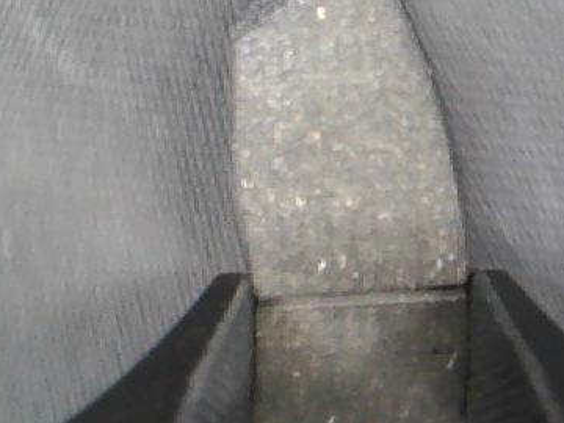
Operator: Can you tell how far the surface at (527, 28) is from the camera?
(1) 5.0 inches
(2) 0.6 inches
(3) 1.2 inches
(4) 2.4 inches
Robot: 1
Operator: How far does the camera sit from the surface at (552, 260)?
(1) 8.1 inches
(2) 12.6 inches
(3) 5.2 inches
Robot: 3
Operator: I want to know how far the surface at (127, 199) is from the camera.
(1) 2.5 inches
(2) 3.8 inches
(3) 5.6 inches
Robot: 3
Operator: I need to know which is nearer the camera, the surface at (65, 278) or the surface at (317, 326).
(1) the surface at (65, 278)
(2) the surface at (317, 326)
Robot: 2
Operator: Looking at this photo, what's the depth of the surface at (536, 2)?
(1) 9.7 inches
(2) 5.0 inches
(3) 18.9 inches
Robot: 2
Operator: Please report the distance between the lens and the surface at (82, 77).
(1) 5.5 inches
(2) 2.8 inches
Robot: 1
